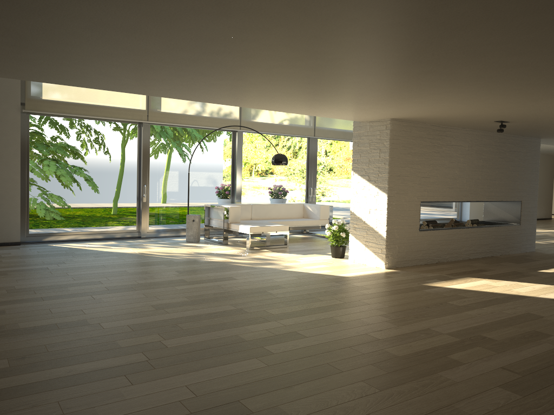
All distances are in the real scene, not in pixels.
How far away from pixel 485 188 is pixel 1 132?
7420 mm

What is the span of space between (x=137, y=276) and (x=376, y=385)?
343cm

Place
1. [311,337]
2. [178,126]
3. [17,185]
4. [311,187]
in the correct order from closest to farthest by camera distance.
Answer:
[311,337] → [17,185] → [178,126] → [311,187]

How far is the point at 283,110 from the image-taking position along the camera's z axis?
5703 mm

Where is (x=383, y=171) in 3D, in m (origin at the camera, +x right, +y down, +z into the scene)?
(1.39, -0.40, 6.26)

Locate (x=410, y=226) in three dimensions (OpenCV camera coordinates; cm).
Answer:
(181, 34, 648)

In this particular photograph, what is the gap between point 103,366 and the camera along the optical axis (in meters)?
2.84

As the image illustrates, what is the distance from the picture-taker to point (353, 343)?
3353mm

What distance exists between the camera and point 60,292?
457 cm

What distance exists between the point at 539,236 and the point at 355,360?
31.2 ft

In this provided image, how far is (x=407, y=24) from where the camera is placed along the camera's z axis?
2.48 m

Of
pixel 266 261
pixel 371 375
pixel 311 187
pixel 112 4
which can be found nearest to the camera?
pixel 112 4

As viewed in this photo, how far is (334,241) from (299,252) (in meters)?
0.69

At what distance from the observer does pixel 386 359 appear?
3064 mm

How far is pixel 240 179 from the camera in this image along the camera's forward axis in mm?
9603

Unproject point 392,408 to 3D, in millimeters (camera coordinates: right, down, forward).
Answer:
(579, 1039, 2406)

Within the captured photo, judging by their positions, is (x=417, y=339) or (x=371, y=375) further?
(x=417, y=339)

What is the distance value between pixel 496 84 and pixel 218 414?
10.8 ft

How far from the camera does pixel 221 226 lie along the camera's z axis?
8.38 meters

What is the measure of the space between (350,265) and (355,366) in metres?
3.59

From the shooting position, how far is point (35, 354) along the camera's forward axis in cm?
300

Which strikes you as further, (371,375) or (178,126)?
(178,126)

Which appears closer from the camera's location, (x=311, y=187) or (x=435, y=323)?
(x=435, y=323)
